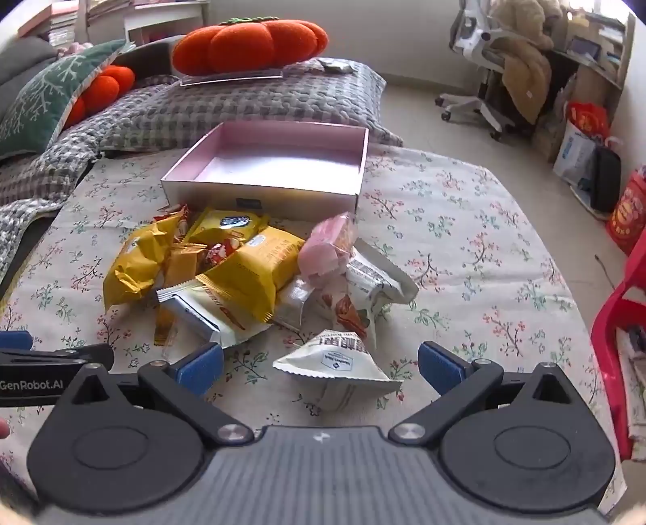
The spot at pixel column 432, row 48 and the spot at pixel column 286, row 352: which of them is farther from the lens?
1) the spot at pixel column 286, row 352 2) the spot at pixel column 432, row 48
2
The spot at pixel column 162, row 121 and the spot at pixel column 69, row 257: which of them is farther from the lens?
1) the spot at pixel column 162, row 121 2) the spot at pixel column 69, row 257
1
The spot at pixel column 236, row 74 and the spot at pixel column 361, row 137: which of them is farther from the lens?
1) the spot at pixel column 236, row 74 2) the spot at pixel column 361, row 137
1
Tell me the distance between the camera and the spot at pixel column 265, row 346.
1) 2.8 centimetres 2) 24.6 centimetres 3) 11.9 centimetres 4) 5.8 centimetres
2
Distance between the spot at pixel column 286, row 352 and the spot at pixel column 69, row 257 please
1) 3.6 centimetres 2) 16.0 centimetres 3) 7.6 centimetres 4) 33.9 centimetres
4
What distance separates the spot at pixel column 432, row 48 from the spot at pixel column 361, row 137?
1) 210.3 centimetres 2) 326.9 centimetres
1
